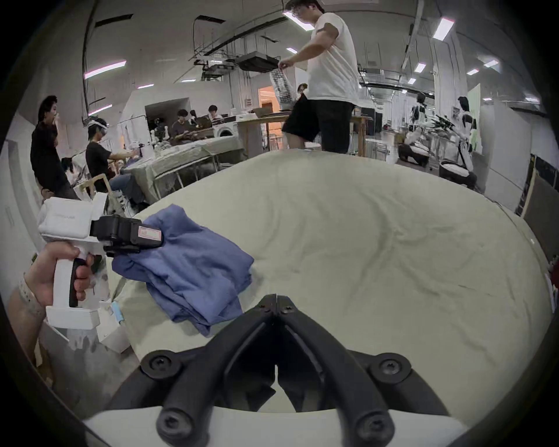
Of the point at x=327, y=230 and the point at x=213, y=148, the one farther from the camera is the point at x=213, y=148.
The scene depth at the point at x=190, y=222 is 249 mm.
From where the picture was taken, the point at x=308, y=292 is about 222 mm away.
Seen from the camera, the point at x=419, y=247 lies at a depth of 260 mm.
Seen from the camera, the point at x=138, y=243 lies at a depth of 187 mm.
The photo places the point at x=360, y=344 at a depth of 150 mm.
